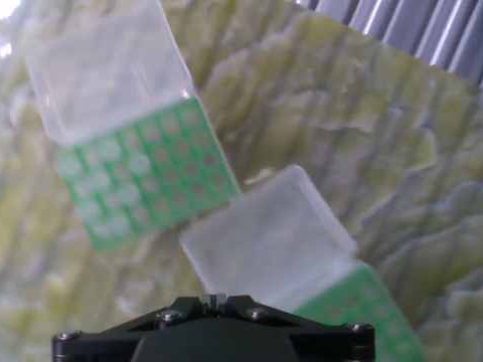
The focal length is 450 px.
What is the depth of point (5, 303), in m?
0.493
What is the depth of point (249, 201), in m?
0.407
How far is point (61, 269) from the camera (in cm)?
49.2
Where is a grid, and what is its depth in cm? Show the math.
Location: (146, 175)
Edges: (76, 204), (219, 146)
Span in pixels = sqrt((219 - 76)^2 + (204 - 146)^2) = 154 px
Physical span: about 11.8 cm
Depth = focal length * physical span / span in pixels = 450 * 11.8 / 154 = 34.5 cm
